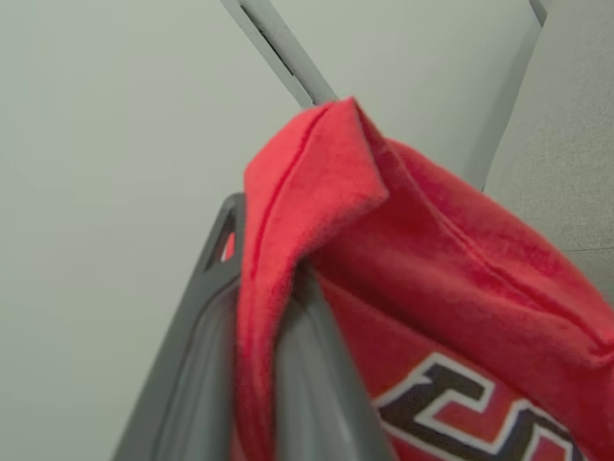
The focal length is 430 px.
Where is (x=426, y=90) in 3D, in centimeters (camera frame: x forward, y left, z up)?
(95.7, -26.4, 31.2)

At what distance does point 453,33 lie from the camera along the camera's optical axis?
1.04m

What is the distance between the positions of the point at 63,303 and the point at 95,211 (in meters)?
0.11

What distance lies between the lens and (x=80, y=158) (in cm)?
46.8

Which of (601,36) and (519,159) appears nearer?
(519,159)

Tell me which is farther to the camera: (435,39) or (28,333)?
(435,39)

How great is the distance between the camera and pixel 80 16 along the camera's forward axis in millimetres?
466

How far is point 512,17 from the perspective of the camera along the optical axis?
126.0 cm

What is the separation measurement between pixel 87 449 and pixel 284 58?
2.110 ft

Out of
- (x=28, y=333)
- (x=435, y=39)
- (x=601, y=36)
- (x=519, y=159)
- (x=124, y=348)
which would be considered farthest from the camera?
(x=435, y=39)

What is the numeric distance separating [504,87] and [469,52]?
0.545 feet

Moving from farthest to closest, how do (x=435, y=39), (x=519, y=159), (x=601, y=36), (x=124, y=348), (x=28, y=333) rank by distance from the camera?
(x=435, y=39)
(x=601, y=36)
(x=519, y=159)
(x=124, y=348)
(x=28, y=333)

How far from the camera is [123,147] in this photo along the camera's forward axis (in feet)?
1.66

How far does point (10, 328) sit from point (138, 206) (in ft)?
0.65

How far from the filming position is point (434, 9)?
1.00 m

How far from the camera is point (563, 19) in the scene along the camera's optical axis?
2.658 ft

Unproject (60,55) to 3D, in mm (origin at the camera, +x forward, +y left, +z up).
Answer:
(449, 292, 209)

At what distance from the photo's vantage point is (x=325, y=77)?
0.76m

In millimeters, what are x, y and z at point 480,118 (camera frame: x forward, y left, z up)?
(1091, -426, 278)

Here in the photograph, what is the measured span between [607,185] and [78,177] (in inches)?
23.01

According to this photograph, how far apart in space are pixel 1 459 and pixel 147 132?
15.85 inches

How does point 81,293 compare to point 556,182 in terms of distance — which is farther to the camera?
point 556,182

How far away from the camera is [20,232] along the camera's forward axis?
0.42m
